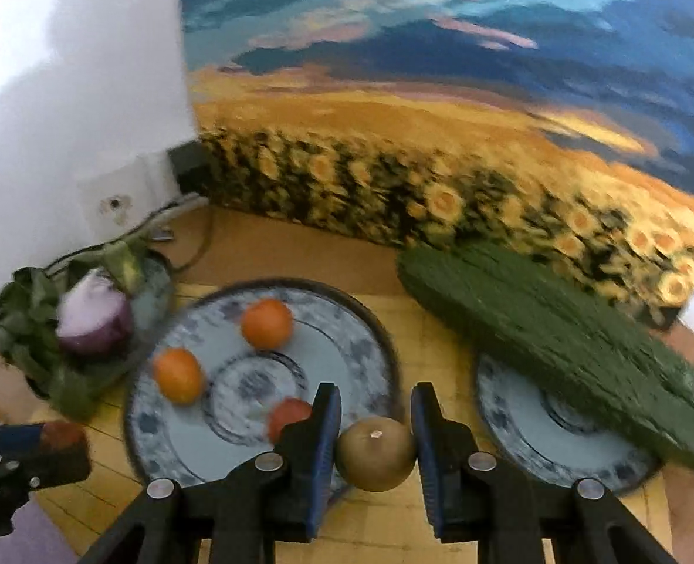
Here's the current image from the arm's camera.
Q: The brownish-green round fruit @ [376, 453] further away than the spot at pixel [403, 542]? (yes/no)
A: No
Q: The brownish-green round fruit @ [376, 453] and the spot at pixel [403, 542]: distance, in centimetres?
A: 9.3
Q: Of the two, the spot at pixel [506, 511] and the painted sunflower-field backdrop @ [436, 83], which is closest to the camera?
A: spot at pixel [506, 511]
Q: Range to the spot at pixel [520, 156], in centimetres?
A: 21.3
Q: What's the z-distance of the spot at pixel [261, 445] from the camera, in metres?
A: 0.183
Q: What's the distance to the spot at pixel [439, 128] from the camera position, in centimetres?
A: 23.3
